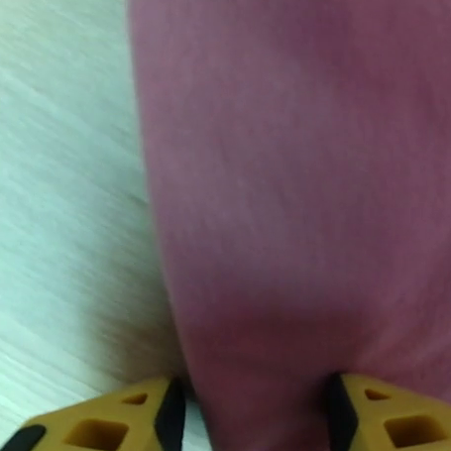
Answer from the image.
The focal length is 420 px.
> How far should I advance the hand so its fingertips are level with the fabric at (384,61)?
2.0 cm from the fingertips.
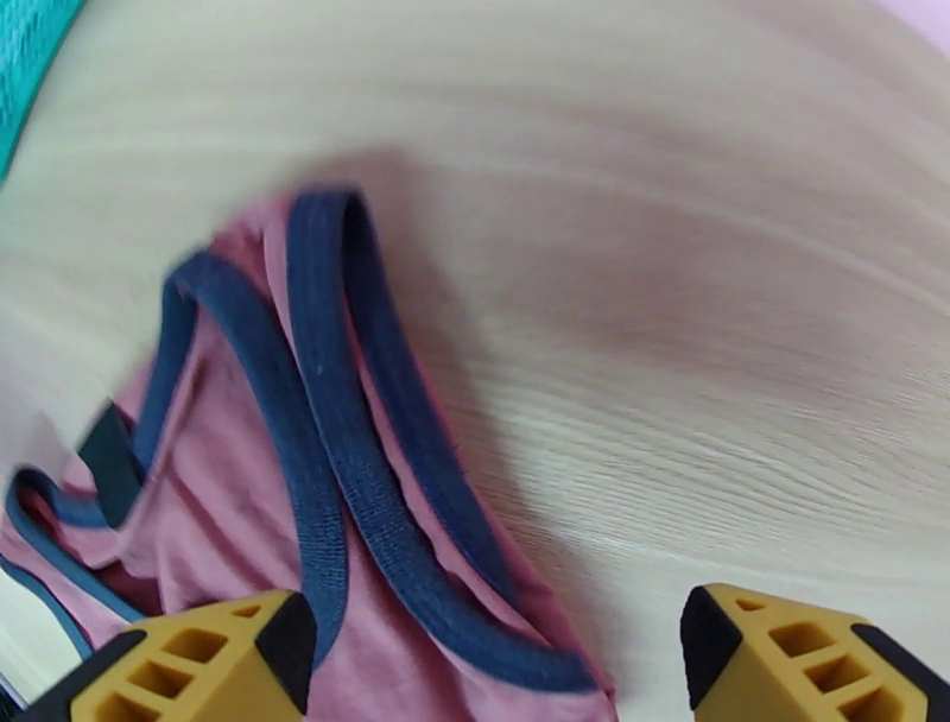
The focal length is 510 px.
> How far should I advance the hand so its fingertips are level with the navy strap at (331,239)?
8.4 cm from the fingertips.
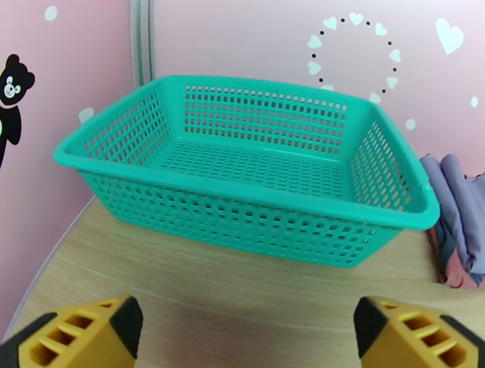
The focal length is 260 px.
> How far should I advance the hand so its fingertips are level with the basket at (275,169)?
26.7 cm from the fingertips.
